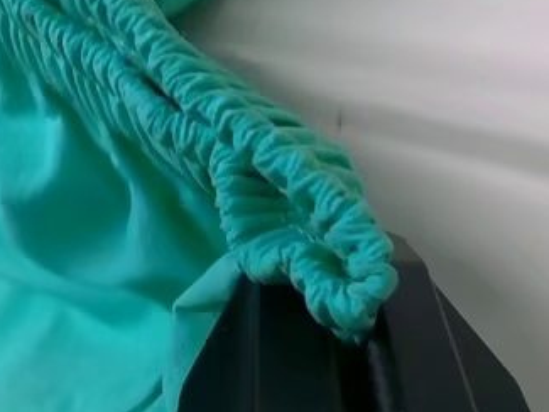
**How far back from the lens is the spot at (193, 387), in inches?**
approx. 2.6 inches

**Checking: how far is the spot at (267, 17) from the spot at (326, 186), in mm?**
approx. 179 millimeters

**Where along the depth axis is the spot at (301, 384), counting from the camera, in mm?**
approx. 63 millimeters

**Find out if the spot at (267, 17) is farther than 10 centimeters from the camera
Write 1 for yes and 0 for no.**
1

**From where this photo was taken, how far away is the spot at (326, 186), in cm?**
approx. 7.3 centimeters

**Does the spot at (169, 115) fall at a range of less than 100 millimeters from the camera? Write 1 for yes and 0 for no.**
1

